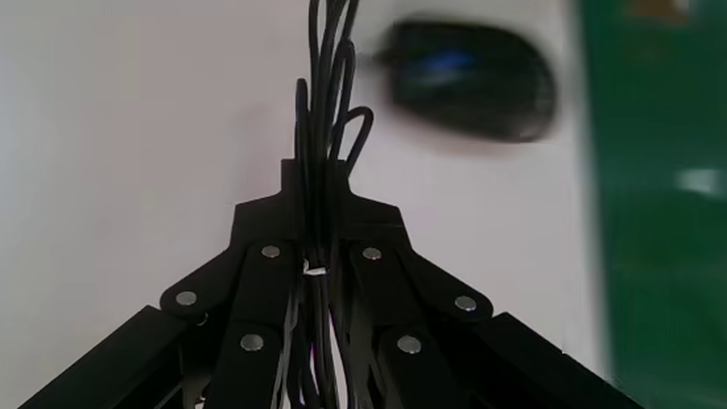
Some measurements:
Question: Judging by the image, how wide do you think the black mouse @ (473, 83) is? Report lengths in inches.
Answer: 2.1 inches

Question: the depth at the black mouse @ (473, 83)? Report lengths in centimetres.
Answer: 27.8 centimetres

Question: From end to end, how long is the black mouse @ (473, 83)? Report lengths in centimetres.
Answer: 9.2 centimetres

